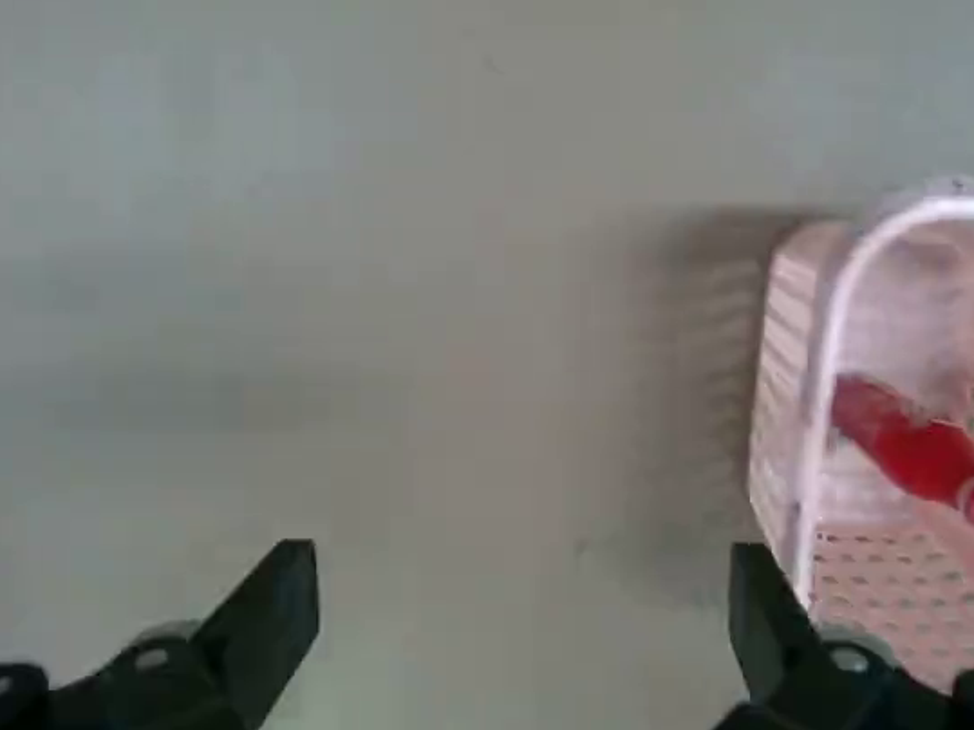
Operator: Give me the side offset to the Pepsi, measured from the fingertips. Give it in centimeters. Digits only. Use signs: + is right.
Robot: 21.3
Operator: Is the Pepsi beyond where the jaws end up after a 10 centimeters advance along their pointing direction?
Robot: yes
